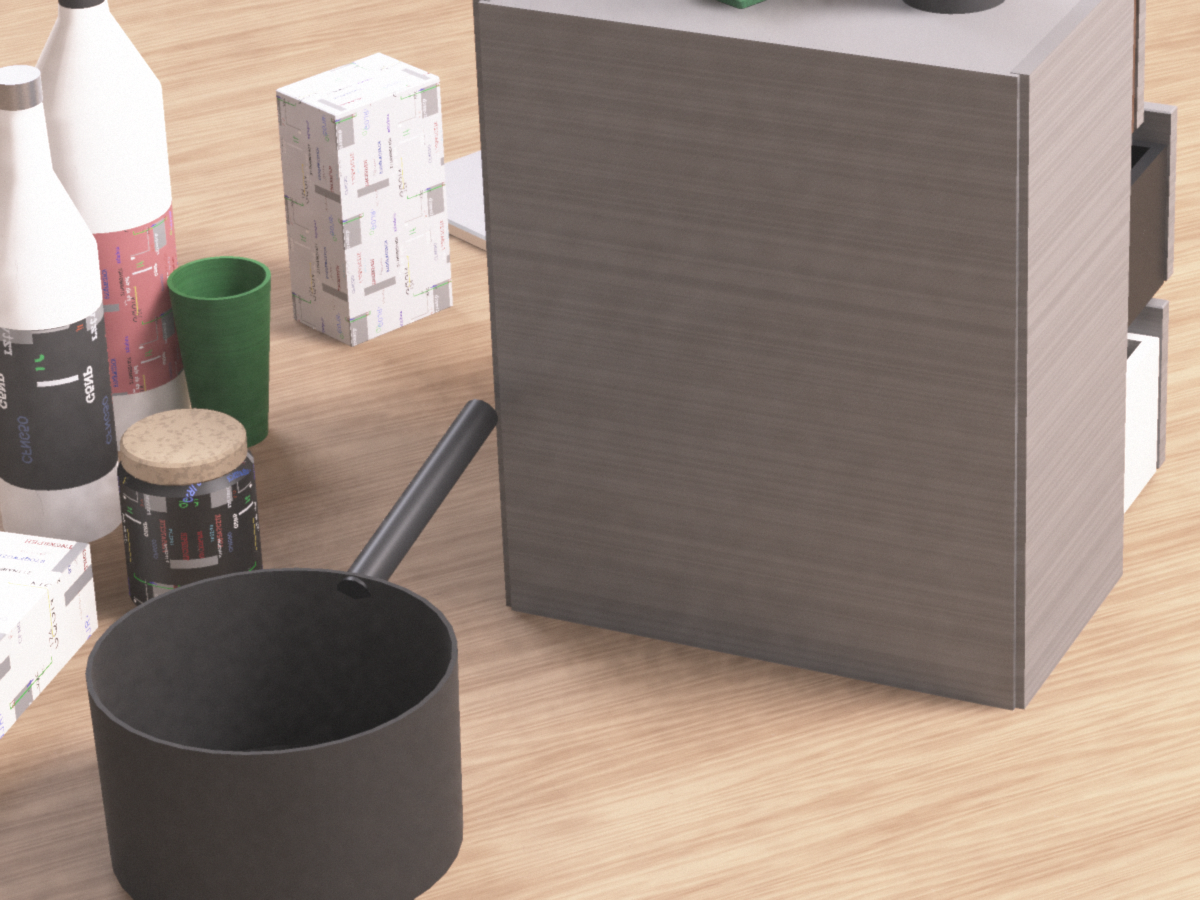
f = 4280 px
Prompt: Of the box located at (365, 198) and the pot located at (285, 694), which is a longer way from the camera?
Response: The box

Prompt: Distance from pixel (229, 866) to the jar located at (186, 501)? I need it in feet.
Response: 1 foot

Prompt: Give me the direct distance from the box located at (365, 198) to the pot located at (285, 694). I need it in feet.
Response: 2 feet

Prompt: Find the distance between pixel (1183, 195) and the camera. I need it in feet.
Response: 10 feet

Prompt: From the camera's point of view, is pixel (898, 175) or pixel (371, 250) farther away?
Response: Pixel (371, 250)

